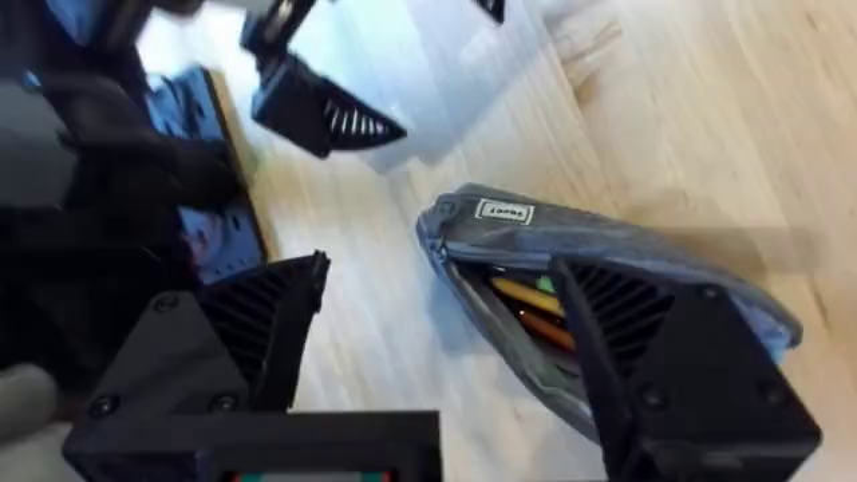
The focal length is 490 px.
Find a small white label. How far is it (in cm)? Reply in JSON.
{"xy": [492, 209], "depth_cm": 31.3}
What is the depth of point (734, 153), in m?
0.326
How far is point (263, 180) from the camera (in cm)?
44.6
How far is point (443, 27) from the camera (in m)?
0.387
